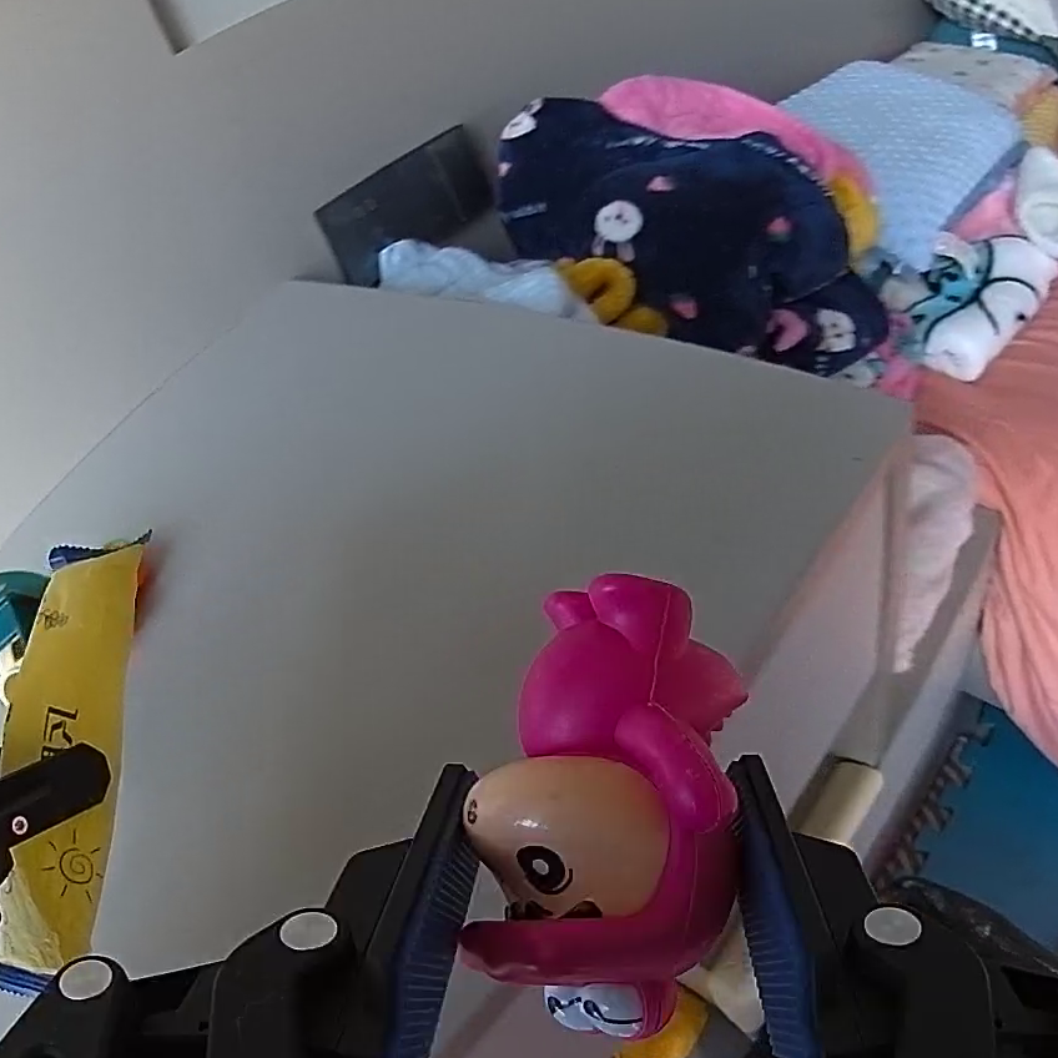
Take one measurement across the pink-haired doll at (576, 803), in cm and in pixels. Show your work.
Actual size: about 3.5 cm
Endpoints: (469, 798), (735, 811)
Size in the image = sqrt((735 - 469)^2 + (811 - 798)^2) = 266 px
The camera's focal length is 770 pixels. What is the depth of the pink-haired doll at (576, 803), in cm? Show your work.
Distance = focal length * actual size / size in the image = 770 * 3.5 / 266 = 10.1 cm
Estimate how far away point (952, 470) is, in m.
0.605
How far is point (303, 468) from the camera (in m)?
0.363
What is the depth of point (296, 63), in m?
0.458
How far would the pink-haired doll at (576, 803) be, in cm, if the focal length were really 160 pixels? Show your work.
Distance = focal length * actual size / size in the image = 160 * 3.5 / 266 = 2.1 cm
